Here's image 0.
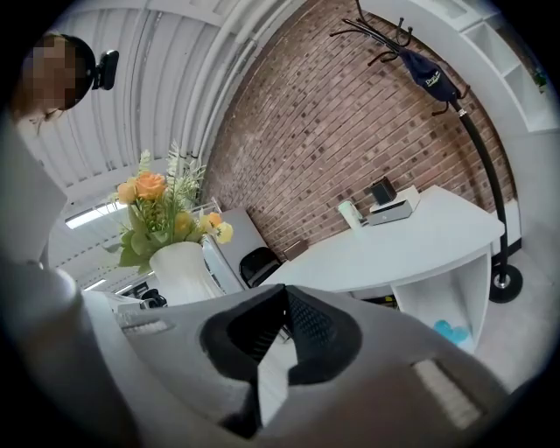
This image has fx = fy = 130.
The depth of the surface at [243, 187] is 1.54 m.
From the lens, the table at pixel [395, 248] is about 0.38 m away.
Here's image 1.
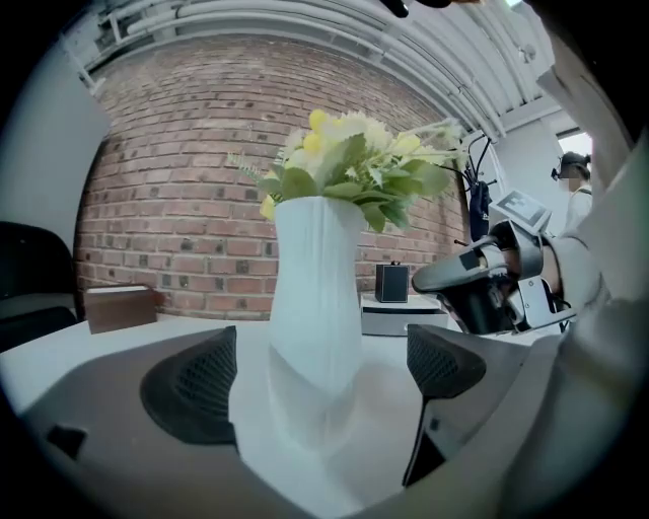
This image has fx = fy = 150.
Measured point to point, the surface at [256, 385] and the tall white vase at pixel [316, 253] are 0.25 m apart.
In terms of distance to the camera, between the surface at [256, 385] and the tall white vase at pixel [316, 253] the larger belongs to the surface at [256, 385].
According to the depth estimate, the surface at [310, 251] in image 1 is 0.10 m from the camera.
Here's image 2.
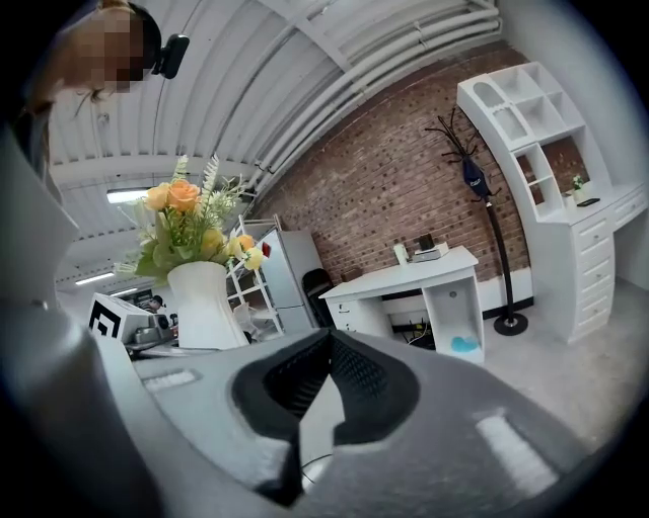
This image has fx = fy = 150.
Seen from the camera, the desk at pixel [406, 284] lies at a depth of 0.89 m.
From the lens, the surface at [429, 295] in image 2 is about 0.87 m away.
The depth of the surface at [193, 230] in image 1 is 0.40 m.
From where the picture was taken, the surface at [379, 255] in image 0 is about 0.42 m away.
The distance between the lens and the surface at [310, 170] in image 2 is 1.94 m.
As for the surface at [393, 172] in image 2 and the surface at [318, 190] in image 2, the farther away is the surface at [318, 190] in image 2.
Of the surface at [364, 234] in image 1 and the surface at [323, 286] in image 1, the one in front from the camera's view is the surface at [323, 286] in image 1.
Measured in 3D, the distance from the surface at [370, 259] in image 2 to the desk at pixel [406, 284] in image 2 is 0.79 m.
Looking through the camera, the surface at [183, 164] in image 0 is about 1.54 m away.
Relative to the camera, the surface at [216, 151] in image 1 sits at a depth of 0.41 m.
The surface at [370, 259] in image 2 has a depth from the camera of 1.67 m.
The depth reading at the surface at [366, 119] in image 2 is 1.34 m.
